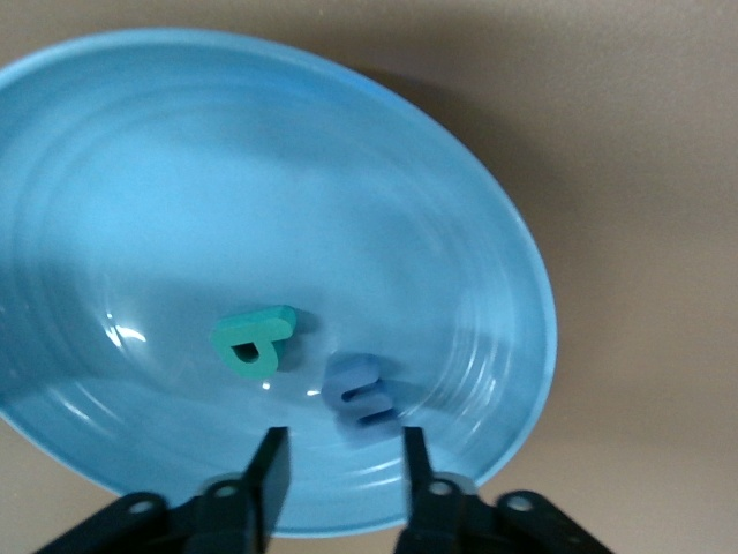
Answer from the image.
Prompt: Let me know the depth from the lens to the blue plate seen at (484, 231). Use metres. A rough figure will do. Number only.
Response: 0.13

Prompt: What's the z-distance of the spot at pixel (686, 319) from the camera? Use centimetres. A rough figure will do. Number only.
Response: 16

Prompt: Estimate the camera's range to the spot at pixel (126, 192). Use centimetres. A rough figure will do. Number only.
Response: 14

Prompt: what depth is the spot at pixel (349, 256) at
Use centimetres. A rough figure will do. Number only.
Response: 15

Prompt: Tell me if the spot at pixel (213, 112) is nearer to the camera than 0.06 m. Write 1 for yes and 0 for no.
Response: 0

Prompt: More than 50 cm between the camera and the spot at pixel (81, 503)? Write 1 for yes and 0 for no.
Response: 0

